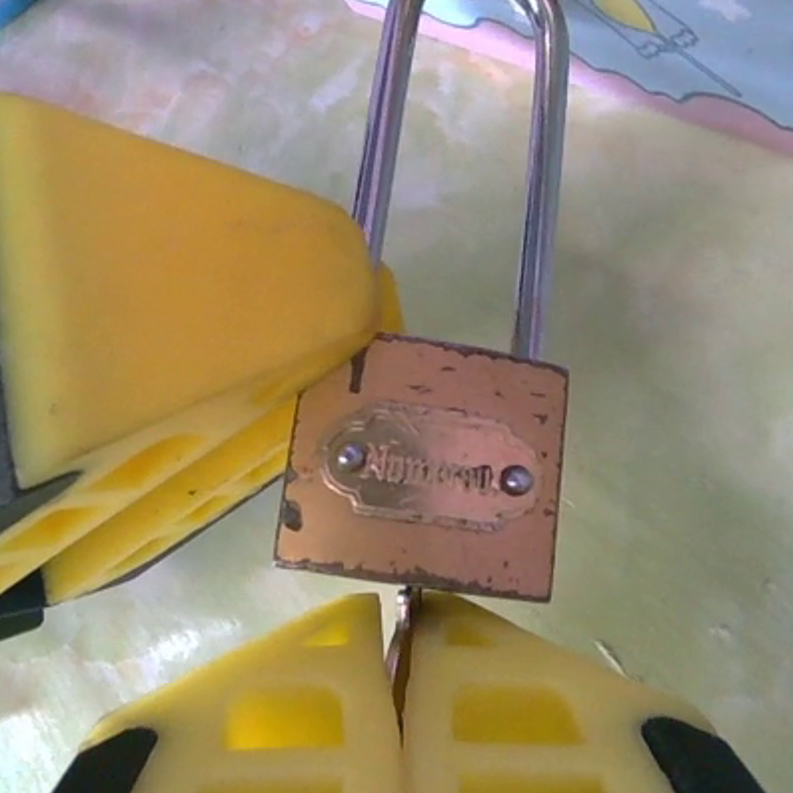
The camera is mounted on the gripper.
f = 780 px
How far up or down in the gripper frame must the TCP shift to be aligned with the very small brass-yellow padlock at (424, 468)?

Looks like 2.5 cm up.

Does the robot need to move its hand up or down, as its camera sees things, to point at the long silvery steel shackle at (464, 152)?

Up from the camera's view.

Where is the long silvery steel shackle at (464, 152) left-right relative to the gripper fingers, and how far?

1.3 cm right, roughly.

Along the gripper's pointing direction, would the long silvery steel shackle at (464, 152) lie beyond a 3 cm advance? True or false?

True.

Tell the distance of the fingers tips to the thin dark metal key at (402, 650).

Approximately 1.6 cm.

